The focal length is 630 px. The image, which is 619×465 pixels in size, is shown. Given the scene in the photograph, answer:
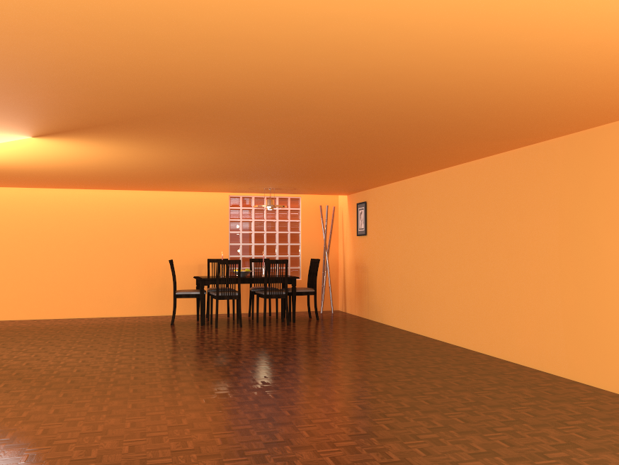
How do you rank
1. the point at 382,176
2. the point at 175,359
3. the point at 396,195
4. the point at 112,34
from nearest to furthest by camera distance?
the point at 112,34
the point at 175,359
the point at 382,176
the point at 396,195

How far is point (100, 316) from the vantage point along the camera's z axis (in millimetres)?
8684

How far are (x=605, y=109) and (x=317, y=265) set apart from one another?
506 centimetres

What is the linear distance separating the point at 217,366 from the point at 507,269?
2.46m

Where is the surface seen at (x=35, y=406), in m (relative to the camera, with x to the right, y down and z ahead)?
(-1.59, 1.01, 3.71)

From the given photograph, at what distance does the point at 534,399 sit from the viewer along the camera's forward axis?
3.76 meters

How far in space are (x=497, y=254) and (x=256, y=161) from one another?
7.44 feet

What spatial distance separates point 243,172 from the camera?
6.52m

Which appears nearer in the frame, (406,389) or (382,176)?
(406,389)

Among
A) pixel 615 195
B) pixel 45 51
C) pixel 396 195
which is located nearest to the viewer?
pixel 45 51

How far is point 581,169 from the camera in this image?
167 inches

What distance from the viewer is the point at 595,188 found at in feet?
13.4

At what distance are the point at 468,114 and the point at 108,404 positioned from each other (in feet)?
9.00

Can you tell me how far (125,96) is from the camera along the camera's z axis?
11.0ft

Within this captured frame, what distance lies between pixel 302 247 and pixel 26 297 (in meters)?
3.83

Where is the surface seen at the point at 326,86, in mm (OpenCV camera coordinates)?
(83, -723, 3102)

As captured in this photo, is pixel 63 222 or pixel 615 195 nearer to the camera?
pixel 615 195

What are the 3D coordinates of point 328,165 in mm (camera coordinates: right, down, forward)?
(187, -637, 5975)

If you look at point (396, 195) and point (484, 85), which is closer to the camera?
point (484, 85)

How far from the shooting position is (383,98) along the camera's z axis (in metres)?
3.34

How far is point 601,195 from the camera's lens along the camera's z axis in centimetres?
404

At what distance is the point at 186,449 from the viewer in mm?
2873

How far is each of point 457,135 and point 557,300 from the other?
4.56 feet
